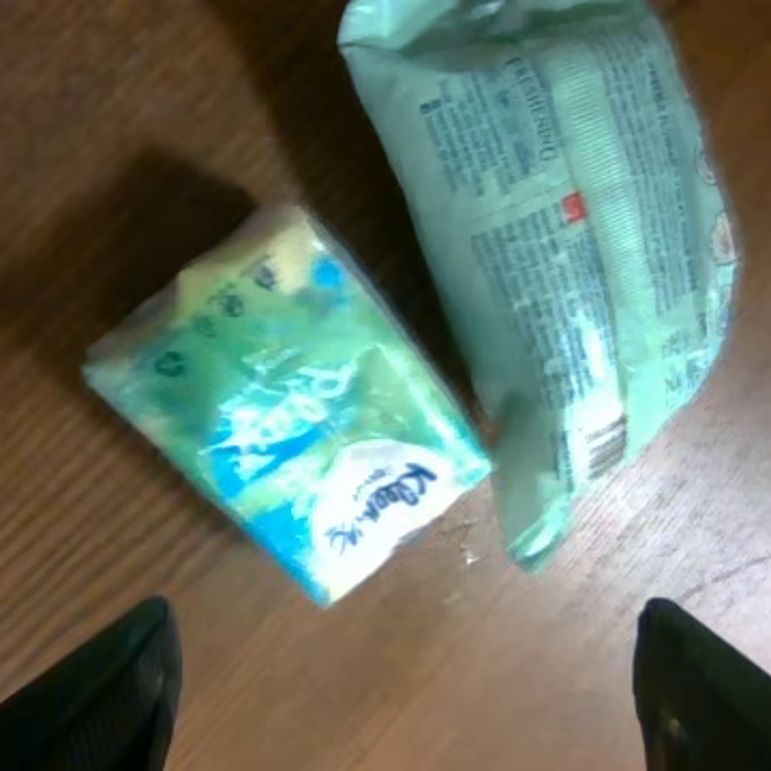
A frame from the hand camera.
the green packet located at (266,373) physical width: 4.8 cm.
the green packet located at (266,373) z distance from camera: 12.6 cm.
